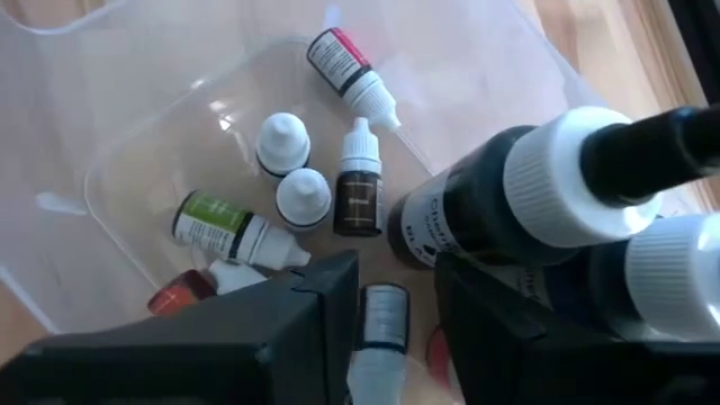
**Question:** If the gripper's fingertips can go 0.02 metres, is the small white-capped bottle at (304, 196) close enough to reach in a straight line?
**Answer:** Nope.

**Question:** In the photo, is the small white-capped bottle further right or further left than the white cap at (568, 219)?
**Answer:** Left.

